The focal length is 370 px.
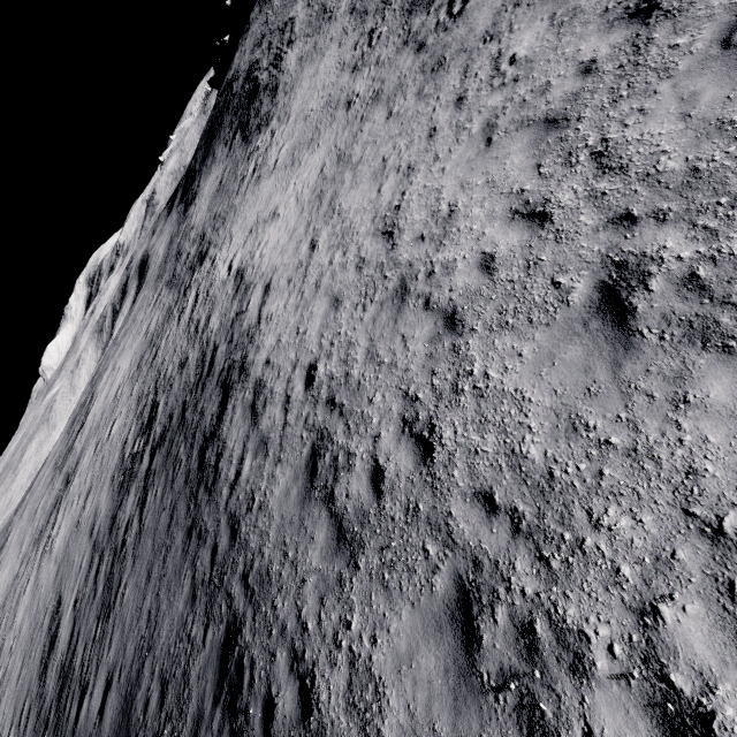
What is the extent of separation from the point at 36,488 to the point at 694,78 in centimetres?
5990

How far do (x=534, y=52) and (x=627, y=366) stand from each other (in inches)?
317

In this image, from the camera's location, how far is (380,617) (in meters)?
5.06

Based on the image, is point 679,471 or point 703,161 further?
point 703,161

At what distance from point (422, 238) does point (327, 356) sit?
344 centimetres

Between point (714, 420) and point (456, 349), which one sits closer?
point (714, 420)

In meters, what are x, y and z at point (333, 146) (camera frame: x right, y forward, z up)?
(-1.54, 16.14, 9.71)

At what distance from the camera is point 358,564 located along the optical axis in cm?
570

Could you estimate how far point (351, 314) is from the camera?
889 centimetres

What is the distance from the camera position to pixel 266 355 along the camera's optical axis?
1155 cm

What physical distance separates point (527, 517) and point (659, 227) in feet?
12.7

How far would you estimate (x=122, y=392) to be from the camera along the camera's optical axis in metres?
28.6

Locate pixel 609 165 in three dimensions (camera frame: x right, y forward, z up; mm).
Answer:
(3557, 5434, 2997)

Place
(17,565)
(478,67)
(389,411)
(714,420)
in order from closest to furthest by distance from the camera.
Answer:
(714,420)
(389,411)
(478,67)
(17,565)

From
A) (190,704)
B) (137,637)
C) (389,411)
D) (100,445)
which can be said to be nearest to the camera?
(389,411)

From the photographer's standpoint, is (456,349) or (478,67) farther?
(478,67)

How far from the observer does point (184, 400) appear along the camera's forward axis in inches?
634

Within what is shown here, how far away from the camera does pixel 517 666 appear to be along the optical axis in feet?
12.1

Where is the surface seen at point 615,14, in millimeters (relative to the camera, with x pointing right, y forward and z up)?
(4540, 6773, 6509)

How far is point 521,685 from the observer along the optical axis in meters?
3.62

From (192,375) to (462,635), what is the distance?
1568 centimetres

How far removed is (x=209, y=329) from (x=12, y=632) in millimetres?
26917

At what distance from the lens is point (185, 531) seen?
11.0 meters
